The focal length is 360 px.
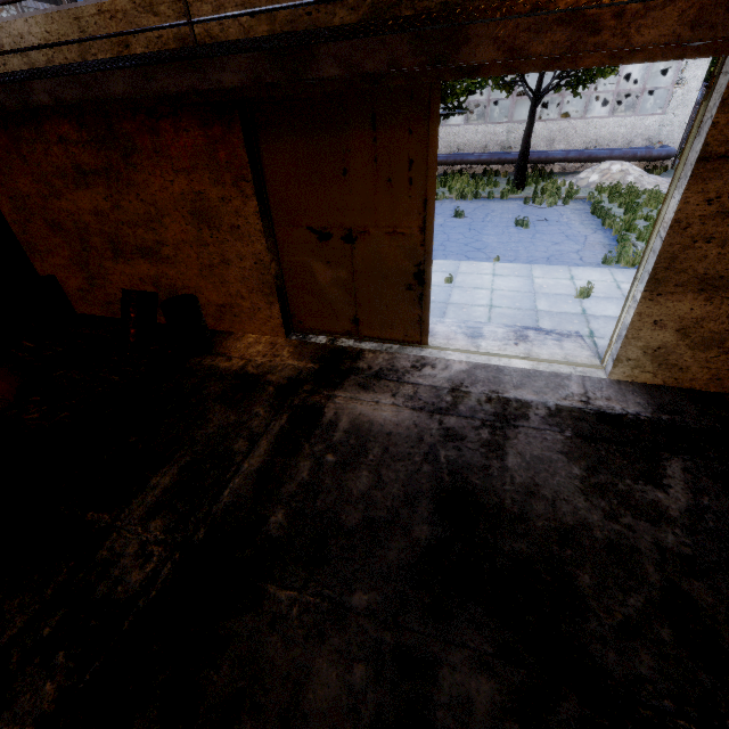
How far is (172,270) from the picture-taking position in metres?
7.10

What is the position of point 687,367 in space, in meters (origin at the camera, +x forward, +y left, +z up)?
(5.17, -4.58, -0.04)

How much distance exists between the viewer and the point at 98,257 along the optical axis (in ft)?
24.7

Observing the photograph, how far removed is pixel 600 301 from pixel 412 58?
816 centimetres

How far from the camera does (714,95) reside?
12.3ft

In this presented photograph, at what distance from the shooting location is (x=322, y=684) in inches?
112

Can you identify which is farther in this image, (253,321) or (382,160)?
(253,321)

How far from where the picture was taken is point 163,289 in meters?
7.48

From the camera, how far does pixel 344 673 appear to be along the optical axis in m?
2.88

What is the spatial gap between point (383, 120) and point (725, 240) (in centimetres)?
439

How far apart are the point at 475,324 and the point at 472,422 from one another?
3475 mm

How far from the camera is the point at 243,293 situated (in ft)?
22.6

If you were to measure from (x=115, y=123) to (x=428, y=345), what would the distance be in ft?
20.4

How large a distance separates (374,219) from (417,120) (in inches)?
55.2

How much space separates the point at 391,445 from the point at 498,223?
41.2 feet

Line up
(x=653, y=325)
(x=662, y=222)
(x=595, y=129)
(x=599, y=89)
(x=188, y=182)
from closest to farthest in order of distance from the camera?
(x=662, y=222)
(x=653, y=325)
(x=188, y=182)
(x=595, y=129)
(x=599, y=89)

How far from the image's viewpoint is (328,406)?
5.48 m

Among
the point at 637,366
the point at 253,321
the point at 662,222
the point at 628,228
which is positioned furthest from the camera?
the point at 628,228

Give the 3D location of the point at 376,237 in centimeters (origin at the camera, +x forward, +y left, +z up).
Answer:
(579, -19, 202)

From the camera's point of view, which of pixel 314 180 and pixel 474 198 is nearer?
pixel 314 180

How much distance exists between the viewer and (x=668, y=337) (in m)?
5.03

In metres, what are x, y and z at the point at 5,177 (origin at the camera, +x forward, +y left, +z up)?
(7.06, 6.96, 3.63)

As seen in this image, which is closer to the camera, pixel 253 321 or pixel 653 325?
pixel 653 325
